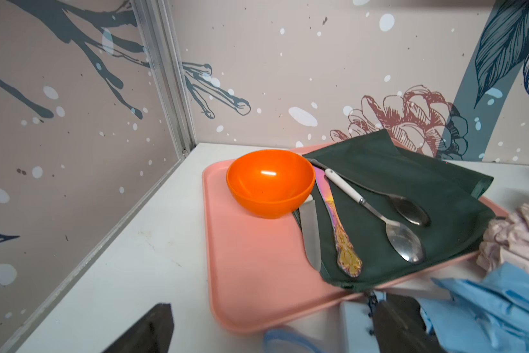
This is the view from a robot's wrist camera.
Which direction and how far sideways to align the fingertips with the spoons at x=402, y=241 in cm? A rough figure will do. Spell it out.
fifteen centimetres to the right

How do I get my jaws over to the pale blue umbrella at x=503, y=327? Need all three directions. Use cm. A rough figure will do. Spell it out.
fifteen centimetres to the right, then five centimetres down, then three centimetres forward

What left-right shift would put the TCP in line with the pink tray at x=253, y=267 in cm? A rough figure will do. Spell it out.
two centimetres to the left

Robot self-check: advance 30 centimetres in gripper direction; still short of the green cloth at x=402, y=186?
no

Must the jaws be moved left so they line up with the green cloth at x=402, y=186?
no

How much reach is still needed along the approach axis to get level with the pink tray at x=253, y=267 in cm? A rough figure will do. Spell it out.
eleven centimetres

